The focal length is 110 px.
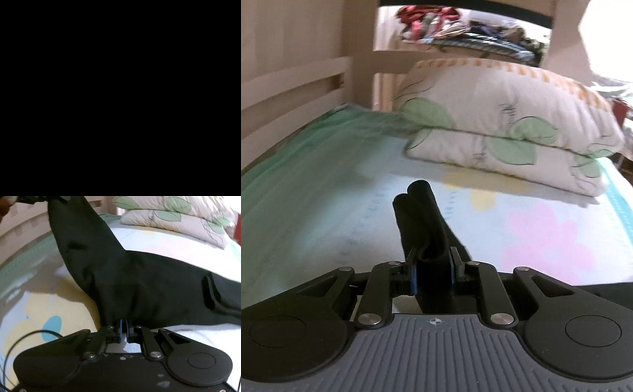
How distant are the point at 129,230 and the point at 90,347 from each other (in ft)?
1.693

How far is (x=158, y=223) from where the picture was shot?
434 millimetres

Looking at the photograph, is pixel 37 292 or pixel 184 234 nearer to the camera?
pixel 37 292

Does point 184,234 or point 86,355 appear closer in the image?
point 86,355

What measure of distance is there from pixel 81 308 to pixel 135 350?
10.9 centimetres

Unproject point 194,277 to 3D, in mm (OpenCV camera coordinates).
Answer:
(146, -38, 195)

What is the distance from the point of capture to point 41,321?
6.22 inches

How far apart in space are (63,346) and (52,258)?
37.4 centimetres

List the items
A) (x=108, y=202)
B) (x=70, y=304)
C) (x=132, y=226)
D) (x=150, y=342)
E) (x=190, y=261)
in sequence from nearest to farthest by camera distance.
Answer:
1. (x=150, y=342)
2. (x=70, y=304)
3. (x=190, y=261)
4. (x=132, y=226)
5. (x=108, y=202)

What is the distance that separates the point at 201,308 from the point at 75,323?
0.653 feet

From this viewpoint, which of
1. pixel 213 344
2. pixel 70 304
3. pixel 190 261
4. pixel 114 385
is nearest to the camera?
pixel 114 385

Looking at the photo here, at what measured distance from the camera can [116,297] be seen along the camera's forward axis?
0.513 feet

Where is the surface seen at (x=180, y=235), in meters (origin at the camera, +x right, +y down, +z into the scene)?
(0.258, -0.270, 0.401)

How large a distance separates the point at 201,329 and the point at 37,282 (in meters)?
0.373

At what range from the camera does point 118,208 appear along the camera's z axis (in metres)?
0.818

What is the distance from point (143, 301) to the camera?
150 mm

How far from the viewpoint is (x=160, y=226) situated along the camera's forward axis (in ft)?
1.469

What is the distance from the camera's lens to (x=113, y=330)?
10.0 centimetres

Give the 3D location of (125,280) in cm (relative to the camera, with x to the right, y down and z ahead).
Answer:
(0.3, -2.4, 17.5)

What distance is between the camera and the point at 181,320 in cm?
14.2

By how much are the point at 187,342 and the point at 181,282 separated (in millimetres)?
147

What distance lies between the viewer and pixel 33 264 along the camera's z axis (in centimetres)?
31.2
